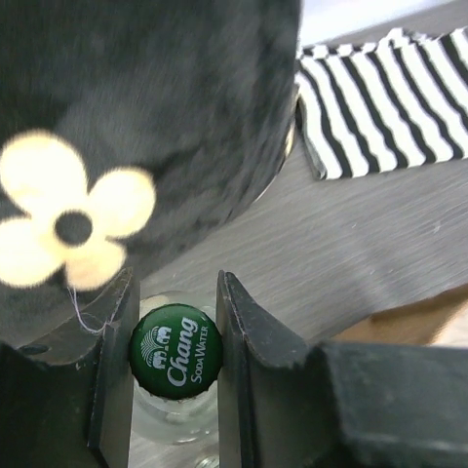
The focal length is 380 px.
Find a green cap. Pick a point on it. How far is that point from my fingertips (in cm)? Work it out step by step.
Where the fingertips would meet: at (174, 279), depth: about 14.9 cm
Green cap: at (176, 350), depth: about 10.6 cm
Ahead = object depth - fingertip depth = 10.6 - 14.9 = -4.3 cm
Right of the fingertips: about 0.1 cm
Down from the fingertips: about 1.5 cm
Straight-line distance = sqrt(ahead^2 + right^2 + down^2) = sqrt((-4.3)^2 + 0.1^2 + 1.5^2) = 4.6 cm
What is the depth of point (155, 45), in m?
0.193
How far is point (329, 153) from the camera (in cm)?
46.6
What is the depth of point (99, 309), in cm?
10.1
